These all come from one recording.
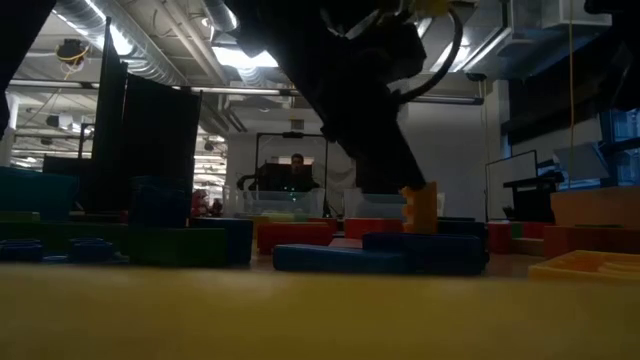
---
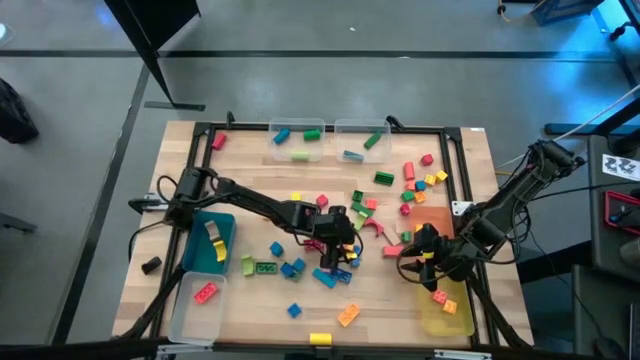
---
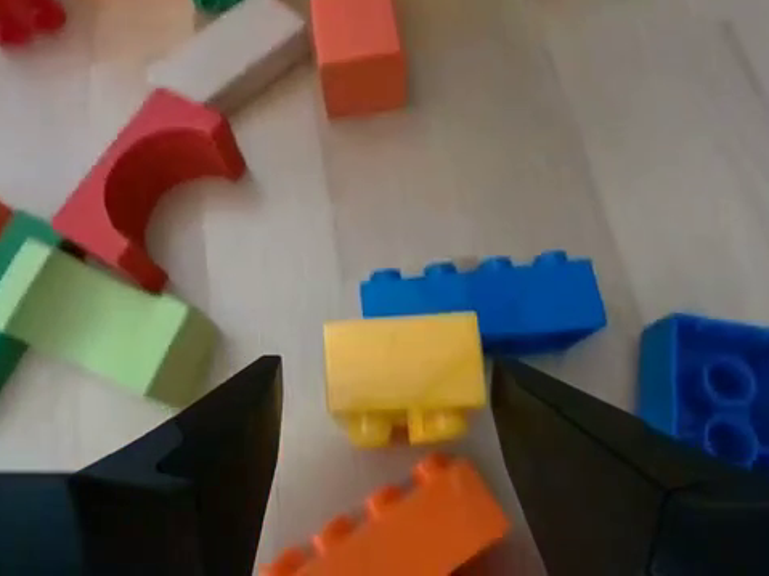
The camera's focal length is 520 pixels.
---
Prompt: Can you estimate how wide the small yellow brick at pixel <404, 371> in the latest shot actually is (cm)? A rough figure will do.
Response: 3 cm.

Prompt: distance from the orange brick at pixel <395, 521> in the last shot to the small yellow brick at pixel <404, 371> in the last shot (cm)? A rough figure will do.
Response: 4 cm.

